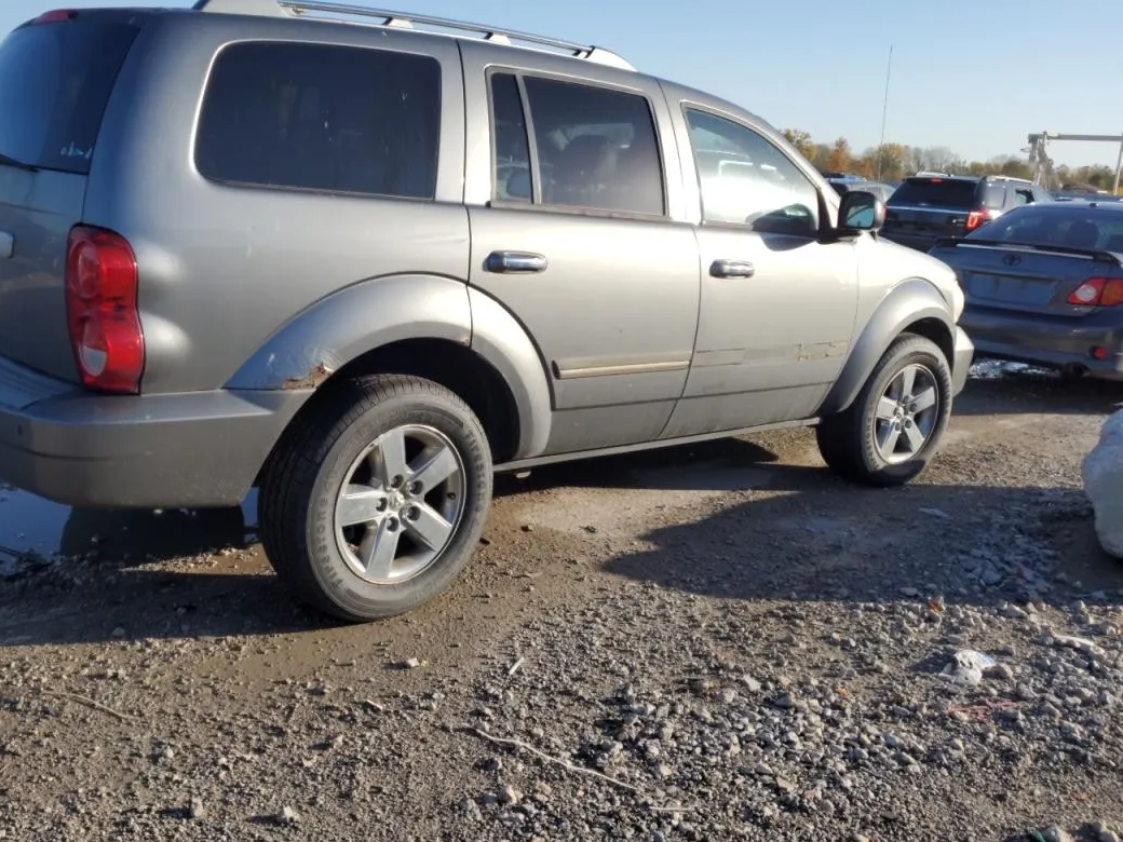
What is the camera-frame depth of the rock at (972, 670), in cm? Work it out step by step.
Opposite edges: (980, 651), (958, 683)
True size across the view: about 12.4 cm
Apparent size = sqrt((980 - 958)^2 + (683 - 651)^2) = 39 px
Focal length: about 1130 px
Depth = focal length * true size / apparent size = 1130 * 12.4 / 39 = 359.3 cm
